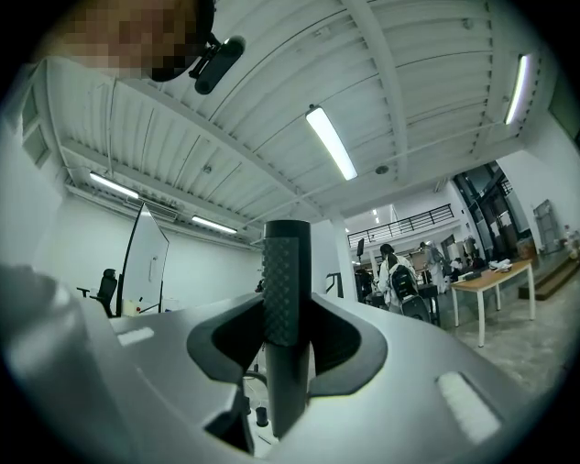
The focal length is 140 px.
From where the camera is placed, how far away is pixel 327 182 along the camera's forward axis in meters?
2.447

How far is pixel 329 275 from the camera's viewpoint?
10.528ft

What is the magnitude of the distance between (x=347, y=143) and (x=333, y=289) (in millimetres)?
2867

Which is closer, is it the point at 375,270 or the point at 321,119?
the point at 321,119

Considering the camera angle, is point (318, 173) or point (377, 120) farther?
point (318, 173)

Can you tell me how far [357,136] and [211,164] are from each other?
221.7cm

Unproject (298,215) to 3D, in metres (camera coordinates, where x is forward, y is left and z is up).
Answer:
(3.551, -0.213, 0.439)

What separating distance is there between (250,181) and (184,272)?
10.496 ft

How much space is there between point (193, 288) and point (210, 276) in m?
0.609

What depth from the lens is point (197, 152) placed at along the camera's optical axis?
1643 mm

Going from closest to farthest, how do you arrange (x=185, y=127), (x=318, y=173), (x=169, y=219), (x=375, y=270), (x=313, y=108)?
(x=313, y=108) < (x=185, y=127) < (x=318, y=173) < (x=169, y=219) < (x=375, y=270)

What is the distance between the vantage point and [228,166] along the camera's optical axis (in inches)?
77.81

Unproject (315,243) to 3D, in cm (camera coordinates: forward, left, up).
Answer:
(359.8, -67.4, -30.2)

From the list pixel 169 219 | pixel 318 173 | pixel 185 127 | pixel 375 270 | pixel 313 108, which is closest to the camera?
pixel 313 108

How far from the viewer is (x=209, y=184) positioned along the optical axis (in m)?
2.309

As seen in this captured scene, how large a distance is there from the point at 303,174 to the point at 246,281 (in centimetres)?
414.4

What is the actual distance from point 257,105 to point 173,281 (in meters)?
4.280

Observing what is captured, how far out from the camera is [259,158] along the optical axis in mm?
1883

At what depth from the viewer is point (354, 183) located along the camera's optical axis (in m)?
2.478

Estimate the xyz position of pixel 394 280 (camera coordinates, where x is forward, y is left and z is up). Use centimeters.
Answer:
(140.8, -126.5, -59.3)

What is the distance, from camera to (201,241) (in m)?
3.890

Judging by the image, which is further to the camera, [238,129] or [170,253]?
[170,253]

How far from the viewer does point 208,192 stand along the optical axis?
2507 millimetres
